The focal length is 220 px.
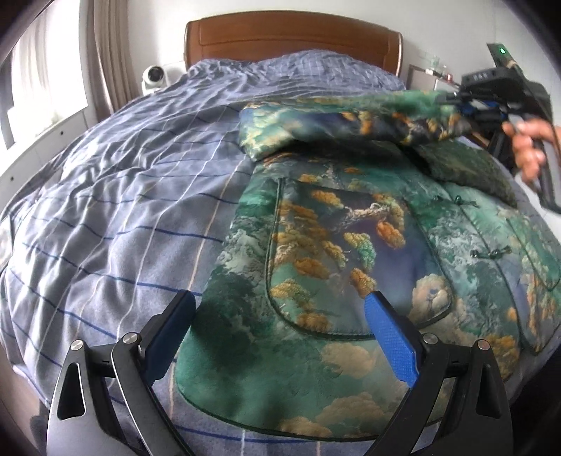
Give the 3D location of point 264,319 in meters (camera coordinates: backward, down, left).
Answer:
(-0.112, 0.048, 0.008)

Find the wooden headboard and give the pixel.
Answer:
(291,35)

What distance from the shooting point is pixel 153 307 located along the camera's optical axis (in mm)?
132

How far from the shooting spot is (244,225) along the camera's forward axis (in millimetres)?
162

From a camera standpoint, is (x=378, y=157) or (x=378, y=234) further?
(x=378, y=157)

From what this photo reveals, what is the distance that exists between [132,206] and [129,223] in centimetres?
3.1

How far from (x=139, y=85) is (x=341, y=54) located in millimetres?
1935

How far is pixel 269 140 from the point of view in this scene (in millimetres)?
259

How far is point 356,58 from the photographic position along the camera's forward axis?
1.23 m

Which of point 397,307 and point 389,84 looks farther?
point 389,84

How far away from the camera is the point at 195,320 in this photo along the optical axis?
4.30 inches

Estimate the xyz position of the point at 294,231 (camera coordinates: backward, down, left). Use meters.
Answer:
(-0.158, -0.001, -0.012)

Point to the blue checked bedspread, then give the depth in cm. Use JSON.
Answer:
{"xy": [123, 196], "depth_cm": 21.9}

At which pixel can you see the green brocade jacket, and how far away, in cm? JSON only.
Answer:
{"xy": [351, 267], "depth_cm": 14.2}

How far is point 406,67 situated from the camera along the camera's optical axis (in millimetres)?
1300

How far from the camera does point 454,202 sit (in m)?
0.21

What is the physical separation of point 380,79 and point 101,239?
1576 millimetres

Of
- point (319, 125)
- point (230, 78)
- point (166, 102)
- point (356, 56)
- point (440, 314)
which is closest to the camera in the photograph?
point (440, 314)

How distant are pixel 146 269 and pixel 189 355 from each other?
88mm

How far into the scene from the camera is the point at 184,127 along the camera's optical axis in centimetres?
34.7
